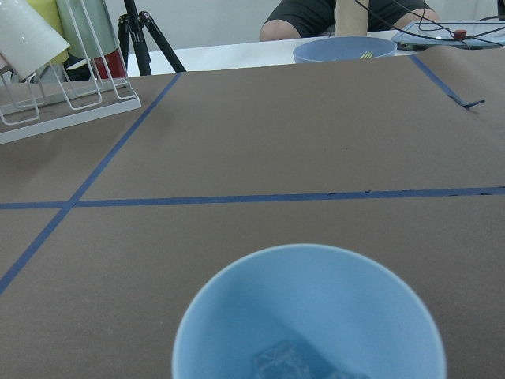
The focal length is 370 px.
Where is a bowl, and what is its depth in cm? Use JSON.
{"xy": [321, 303], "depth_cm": 14.6}
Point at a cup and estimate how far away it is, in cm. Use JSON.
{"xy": [30, 43], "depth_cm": 43.6}
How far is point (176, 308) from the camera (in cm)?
23.0
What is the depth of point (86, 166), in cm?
40.3
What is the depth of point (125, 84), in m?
0.619
